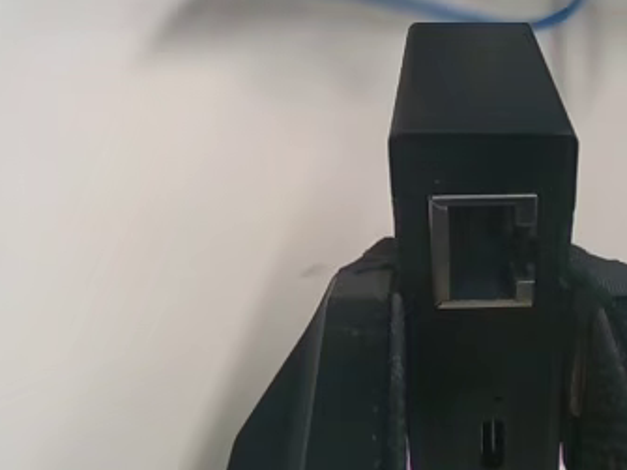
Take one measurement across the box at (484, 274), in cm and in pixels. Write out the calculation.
Physical size ≈ 1.8 cm
Opposite edges: (397, 274), (566, 274)
Size in the image = 566 - 397 = 169 px
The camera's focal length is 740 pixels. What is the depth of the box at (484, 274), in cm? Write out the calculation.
Depth = focal length · physical size / size in the image = 740 · 1.8 / 169 = 7.9 cm
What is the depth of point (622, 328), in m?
0.072
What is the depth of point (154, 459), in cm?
16.5
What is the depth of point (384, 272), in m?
0.083
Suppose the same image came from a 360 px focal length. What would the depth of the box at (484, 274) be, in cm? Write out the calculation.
Depth = focal length · physical size / size in the image = 360 · 1.8 / 169 = 3.8 cm
